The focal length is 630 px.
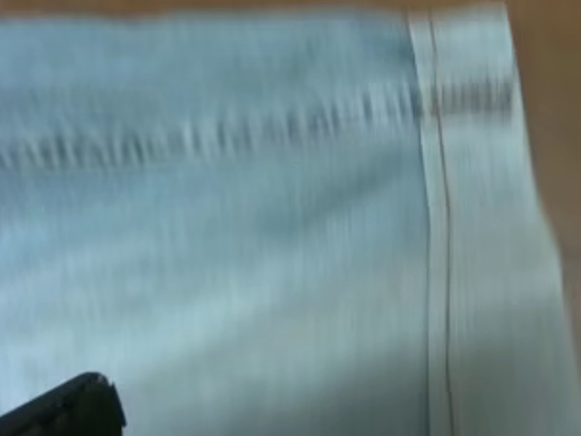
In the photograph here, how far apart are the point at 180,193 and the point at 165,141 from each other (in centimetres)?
2.3

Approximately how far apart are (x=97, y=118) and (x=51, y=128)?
0.057 feet

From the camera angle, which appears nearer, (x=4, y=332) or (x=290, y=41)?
(x=4, y=332)

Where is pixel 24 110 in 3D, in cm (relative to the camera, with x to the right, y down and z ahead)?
(-10.0, -4.2, 26.1)

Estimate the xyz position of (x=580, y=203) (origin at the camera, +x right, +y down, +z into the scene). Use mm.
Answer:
(102, -5, 207)

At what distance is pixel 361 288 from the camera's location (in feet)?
0.69

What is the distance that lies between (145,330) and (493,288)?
115 millimetres

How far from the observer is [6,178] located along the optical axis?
25.0 cm

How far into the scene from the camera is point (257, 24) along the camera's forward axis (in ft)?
0.85

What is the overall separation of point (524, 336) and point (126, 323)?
0.13 metres

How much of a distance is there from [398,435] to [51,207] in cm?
14.5

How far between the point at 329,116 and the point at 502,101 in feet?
0.22

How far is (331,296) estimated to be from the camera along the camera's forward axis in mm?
212

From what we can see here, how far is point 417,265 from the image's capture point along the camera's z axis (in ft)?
0.69

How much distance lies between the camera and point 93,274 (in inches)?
9.04

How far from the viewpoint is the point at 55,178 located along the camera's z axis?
0.25 m

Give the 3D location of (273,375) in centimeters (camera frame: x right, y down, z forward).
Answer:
(-0.4, 4.9, 20.6)

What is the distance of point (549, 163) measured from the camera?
0.704ft

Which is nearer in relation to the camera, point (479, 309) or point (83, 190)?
point (479, 309)

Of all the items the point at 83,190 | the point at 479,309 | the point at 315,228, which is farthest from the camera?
the point at 83,190

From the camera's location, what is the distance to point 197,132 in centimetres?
24.5

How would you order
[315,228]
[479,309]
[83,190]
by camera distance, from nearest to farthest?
1. [479,309]
2. [315,228]
3. [83,190]

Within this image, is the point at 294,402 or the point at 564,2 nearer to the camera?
the point at 294,402
